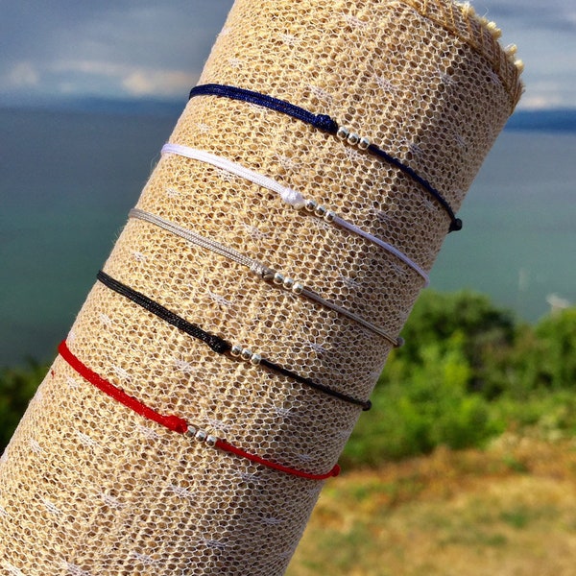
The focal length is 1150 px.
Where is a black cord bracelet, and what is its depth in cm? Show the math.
Position in the image: (219, 341)
Opposite edges: (96, 276), (369, 408)
Apparent span = √((369 - 96)² + (408 - 276)²) = 303 px
Physical span ≈ 6.2 cm
Depth = focal length × physical span / apparent span = 1150 × 6.2 / 303 = 23.5 cm
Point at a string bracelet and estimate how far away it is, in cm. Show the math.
Position in the image: (179, 420)
Opposite edges: (58, 349), (336, 474)
Apparent span = √((336 - 58)² + (474 - 349)²) = 305 px
Physical span ≈ 6.2 cm
Depth = focal length × physical span / apparent span = 1150 × 6.2 / 305 = 23.4 cm
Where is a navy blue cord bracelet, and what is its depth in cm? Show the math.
Position in the image: (327, 128)
Opposite edges: (193, 87), (460, 220)
Apparent span = √((460 - 193)² + (220 - 87)²) = 298 px
Physical span ≈ 6.1 cm
Depth = focal length × physical span / apparent span = 1150 × 6.1 / 298 = 23.5 cm
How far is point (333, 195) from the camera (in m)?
0.233
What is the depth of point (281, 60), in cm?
23.9
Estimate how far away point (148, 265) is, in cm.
24.1
